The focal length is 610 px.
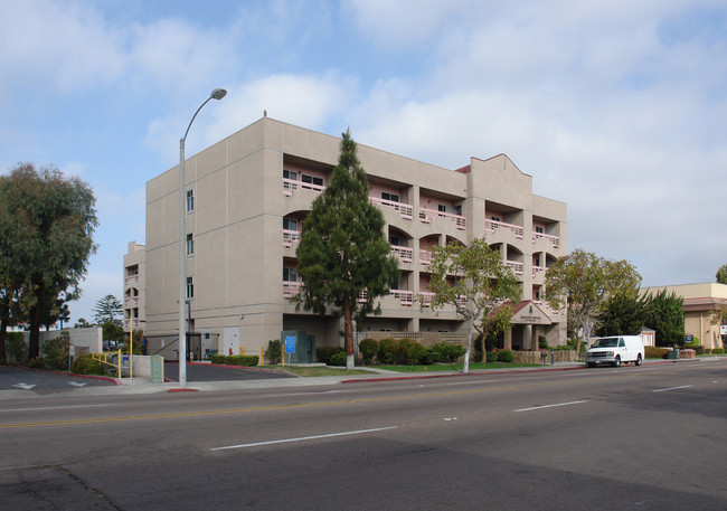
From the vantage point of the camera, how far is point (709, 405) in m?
16.1

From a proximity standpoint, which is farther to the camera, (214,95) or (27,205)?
(27,205)

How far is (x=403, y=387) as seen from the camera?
22.6m

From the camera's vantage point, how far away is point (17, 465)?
7797mm

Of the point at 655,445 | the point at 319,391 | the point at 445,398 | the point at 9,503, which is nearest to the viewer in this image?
the point at 9,503

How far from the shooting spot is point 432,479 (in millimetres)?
7379

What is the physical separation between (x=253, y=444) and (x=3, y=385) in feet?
57.0

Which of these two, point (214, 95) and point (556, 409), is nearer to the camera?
point (556, 409)

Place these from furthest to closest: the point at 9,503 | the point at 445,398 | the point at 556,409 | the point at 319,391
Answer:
the point at 319,391, the point at 445,398, the point at 556,409, the point at 9,503

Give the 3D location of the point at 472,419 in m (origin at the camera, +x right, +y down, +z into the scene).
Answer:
(2.24, 3.38, 12.52)

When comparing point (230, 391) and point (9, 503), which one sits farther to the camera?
point (230, 391)

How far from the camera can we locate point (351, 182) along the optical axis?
3198 cm

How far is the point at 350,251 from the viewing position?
102ft

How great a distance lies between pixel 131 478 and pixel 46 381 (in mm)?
19014

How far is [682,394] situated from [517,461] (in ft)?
43.7

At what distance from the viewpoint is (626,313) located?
59344mm

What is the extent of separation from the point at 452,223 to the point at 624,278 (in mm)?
12780

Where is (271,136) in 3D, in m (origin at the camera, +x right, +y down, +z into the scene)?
(-5.38, -6.91, 35.53)

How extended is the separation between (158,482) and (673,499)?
19.1 ft

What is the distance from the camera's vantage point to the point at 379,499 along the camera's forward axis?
21.1ft

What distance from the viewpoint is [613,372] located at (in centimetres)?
3153

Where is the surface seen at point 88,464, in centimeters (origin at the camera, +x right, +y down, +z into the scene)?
(-357, 272, 792)

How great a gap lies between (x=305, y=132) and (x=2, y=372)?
20.6 meters
